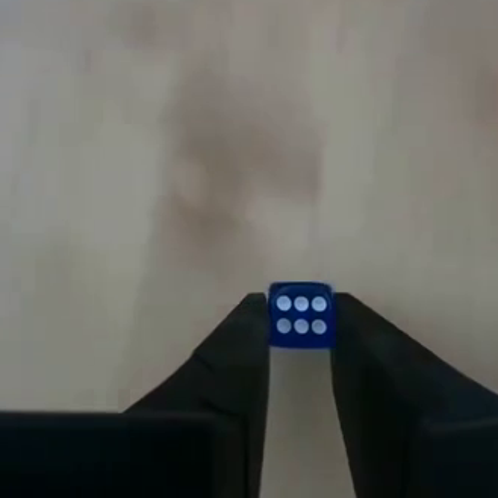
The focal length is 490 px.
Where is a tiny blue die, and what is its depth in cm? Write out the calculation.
Position in the image: (300, 314)
Opposite edges: (301, 282), (301, 348)
Size in pixels = 348 − 282 = 66 px
True size ≈ 1.4 cm
Depth = focal length × true size ÷ size in pixels = 490 × 1.4 ÷ 66 = 10.4 cm
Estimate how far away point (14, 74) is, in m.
0.17
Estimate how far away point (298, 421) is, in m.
0.12
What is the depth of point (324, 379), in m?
0.12
